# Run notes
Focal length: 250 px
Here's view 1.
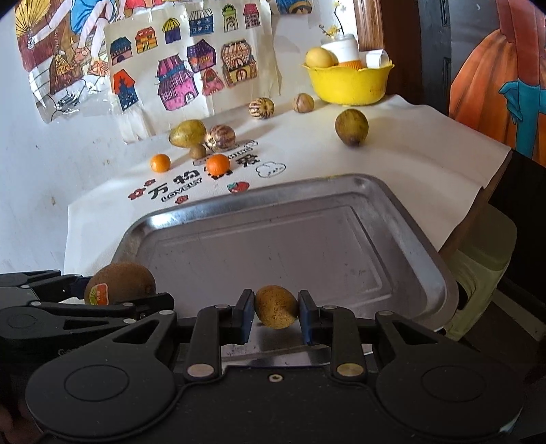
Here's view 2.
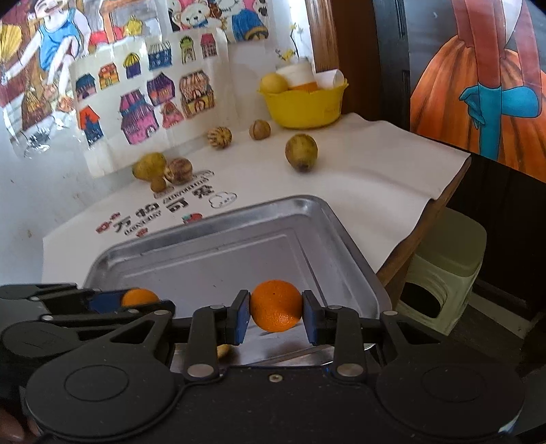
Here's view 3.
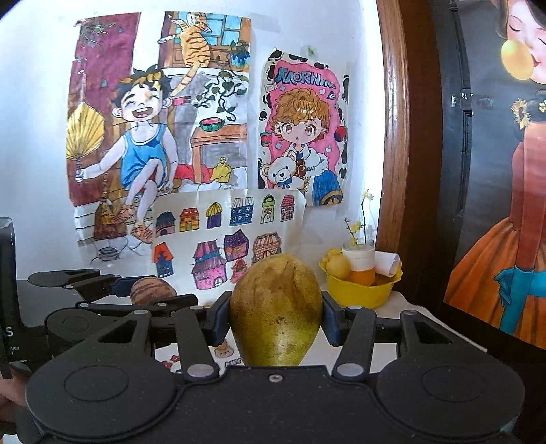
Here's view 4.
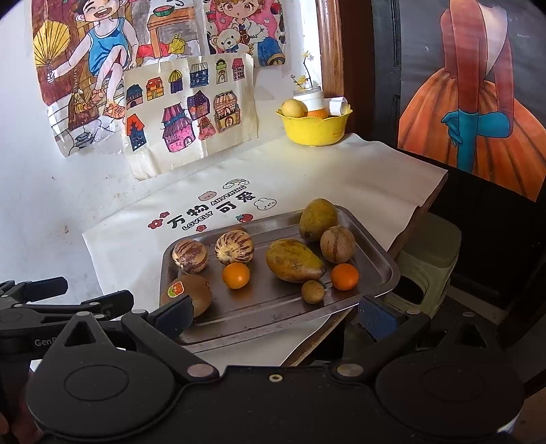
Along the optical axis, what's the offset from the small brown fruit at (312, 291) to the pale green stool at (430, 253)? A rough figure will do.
0.39 m

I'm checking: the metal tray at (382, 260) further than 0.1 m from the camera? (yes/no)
yes

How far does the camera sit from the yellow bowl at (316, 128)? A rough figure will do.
0.61 m

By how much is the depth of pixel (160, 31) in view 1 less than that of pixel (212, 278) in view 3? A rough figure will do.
0.23 m

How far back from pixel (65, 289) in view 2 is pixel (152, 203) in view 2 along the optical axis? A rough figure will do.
0.24 m

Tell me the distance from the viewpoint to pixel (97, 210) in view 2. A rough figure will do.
0.42 m

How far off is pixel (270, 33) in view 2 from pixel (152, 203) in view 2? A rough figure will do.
0.52 m

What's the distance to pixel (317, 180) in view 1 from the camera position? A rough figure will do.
0.28 m

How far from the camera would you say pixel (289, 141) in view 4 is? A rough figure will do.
0.71 m

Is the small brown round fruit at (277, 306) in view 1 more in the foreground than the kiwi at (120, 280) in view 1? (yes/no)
yes

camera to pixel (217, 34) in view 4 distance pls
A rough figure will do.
0.47 m

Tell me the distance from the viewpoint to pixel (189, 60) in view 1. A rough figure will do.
0.39 m

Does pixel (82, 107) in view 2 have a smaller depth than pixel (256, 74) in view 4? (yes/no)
yes

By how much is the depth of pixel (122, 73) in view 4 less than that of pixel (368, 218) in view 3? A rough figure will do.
0.31 m

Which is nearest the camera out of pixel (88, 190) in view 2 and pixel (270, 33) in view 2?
pixel (88, 190) in view 2

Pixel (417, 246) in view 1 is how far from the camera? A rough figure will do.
0.19 m

